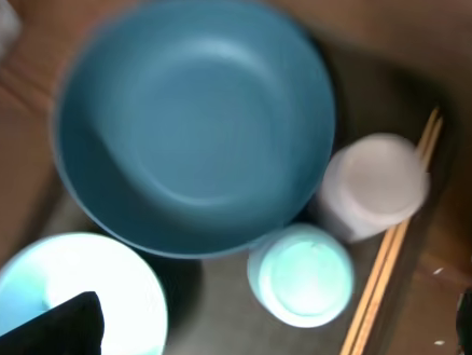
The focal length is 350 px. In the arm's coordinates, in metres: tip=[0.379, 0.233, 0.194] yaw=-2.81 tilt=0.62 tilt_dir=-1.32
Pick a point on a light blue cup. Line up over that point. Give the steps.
Light blue cup: pixel (301, 274)
Where the gripper would land: (270, 288)
Error right in the image ≈ 0.019 m
Error up in the image ≈ 0.008 m
Image right, in the arm's axes = (cos(yaw), sin(yaw)) = (cos(-2.81), sin(-2.81)) = (-0.946, -0.326)
Image up, in the arm's axes = (-sin(yaw), cos(yaw)) = (0.326, -0.946)
Move = error right · image right + error up · image up = 0.019 · (-0.946, -0.326) + 0.008 · (0.326, -0.946) = (-0.015, -0.014) m
New position = tip + move = (0.379, 0.233) + (-0.015, -0.014) = (0.364, 0.219) m
Distance to move = √((-0.015)² + (-0.014)²) = 0.021 m
Lined up to begin with (within 0.02 m)? 0.021 ≥ 0.02, so no
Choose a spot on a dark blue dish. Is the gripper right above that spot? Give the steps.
Dark blue dish: pixel (192, 128)
Where the gripper would land: (270, 288)
Error right in the image ≈ -0.066 m
Error up in the image ≈ 0.127 m
Image right, in the arm's axes = (cos(yaw), sin(yaw)) = (cos(-2.81), sin(-2.81)) = (-0.946, -0.326)
Image up, in the arm's axes = (-sin(yaw), cos(yaw)) = (0.326, -0.946)
Move = error right · image right + error up · image up = -0.066 · (-0.946, -0.326) + 0.127 · (0.326, -0.946) = (0.104, -0.099) m
New position = tip + move = (0.379, 0.233) + (0.104, -0.099) = (0.483, 0.134) m
Distance to move = √(0.104² + (-0.099)²) = 0.144 m
Lined up (within 0.02 m)? 0.144 ≥ 0.02, so no
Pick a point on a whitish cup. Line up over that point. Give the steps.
Whitish cup: pixel (376, 185)
Where the gripper would land: (270, 288)
Error right in the image ≈ 0.067 m
Error up in the image ≈ 0.063 m
Image right, in the arm's axes = (cos(yaw), sin(yaw)) = (cos(-2.81), sin(-2.81)) = (-0.946, -0.326)
Image up, in the arm's axes = (-sin(yaw), cos(yaw)) = (0.326, -0.946)
Move = error right · image right + error up · image up = 0.067 · (-0.946, -0.326) + 0.063 · (0.326, -0.946) = (-0.043, -0.081) m
New position = tip + move = (0.379, 0.233) + (-0.043, -0.081) = (0.336, 0.152) m
Distance to move = √((-0.043)² + (-0.081)²) = 0.092 m
Lined up to begin with (within 0.02 m)? 0.092 ≥ 0.02, so no
